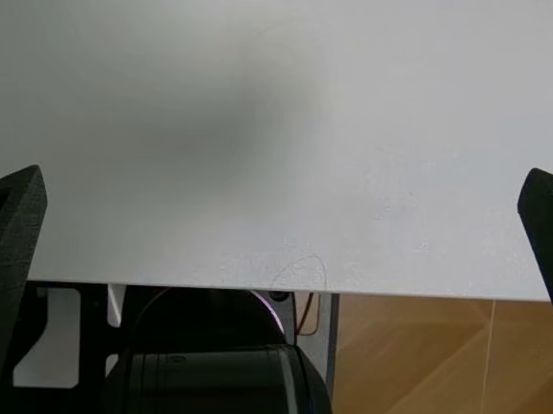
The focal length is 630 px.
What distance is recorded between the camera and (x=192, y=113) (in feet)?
0.806

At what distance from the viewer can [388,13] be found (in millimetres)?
252

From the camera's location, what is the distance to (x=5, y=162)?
237 mm

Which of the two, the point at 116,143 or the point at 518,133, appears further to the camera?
the point at 518,133

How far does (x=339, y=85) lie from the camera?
9.95 inches

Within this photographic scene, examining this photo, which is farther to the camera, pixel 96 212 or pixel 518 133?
pixel 518 133

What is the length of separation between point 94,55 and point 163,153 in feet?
0.152

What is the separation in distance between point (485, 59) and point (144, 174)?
145 mm

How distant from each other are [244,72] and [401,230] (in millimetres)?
91

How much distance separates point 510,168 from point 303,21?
10.5 centimetres

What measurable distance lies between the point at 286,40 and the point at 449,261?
0.372 feet

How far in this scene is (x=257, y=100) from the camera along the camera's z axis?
249 mm

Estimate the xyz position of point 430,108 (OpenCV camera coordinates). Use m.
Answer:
(0.061, -0.040, 0.259)

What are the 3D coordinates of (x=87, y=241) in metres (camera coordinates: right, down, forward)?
(-0.076, 0.014, 0.245)

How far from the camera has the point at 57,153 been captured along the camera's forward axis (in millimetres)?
240

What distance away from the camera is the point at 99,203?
24.4 centimetres

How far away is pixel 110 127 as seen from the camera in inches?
9.51

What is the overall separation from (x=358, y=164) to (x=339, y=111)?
0.023 metres

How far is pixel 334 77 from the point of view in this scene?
0.252 m

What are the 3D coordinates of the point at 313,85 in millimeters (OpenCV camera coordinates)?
(14, -48, 251)
